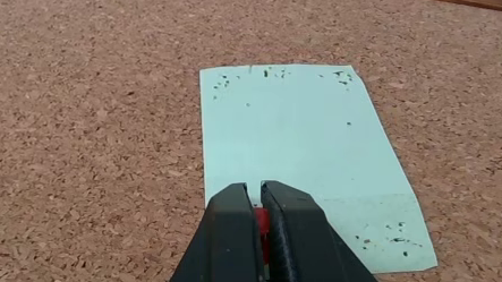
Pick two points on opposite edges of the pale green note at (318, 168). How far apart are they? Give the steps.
True span ≈ 5.1 cm
Opposite edges: (205, 174), (399, 165)
Span in the image = √((399 - 205)² + (174 - 165)²) = 194 px
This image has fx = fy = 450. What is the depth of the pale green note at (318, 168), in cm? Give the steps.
Distance from the camera = focal length × true span / span in the image = 450 × 5.1 / 194 = 11.8 cm
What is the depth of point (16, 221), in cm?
10.5
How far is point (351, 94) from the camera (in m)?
0.136
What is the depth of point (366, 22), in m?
0.165
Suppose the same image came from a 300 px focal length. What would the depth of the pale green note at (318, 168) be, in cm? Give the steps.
Distance from the camera = focal length × true span / span in the image = 300 × 5.1 / 194 = 7.9 cm
